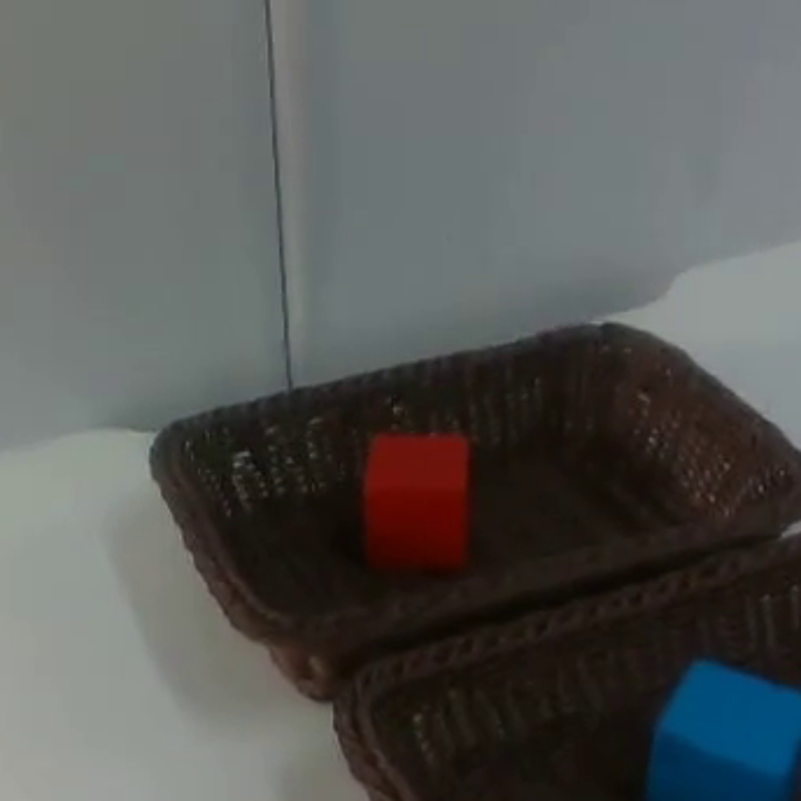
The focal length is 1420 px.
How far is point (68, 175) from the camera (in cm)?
77.4
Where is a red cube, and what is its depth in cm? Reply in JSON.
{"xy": [420, 497], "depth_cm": 68.2}
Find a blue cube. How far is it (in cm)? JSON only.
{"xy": [725, 757], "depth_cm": 54.4}
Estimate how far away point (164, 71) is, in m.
0.760
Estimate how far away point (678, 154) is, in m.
0.927
